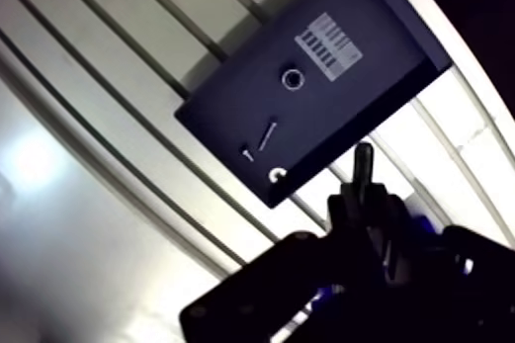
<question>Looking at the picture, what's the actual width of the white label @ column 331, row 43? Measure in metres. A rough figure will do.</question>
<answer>0.05 m</answer>
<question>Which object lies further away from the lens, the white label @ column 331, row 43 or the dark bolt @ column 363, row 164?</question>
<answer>The white label</answer>
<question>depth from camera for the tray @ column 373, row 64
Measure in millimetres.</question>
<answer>317 mm</answer>
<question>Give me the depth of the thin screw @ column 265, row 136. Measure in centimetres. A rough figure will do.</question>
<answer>34 cm</answer>
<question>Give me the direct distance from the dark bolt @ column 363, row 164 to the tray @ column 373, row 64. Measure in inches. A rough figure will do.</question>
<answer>7 in</answer>
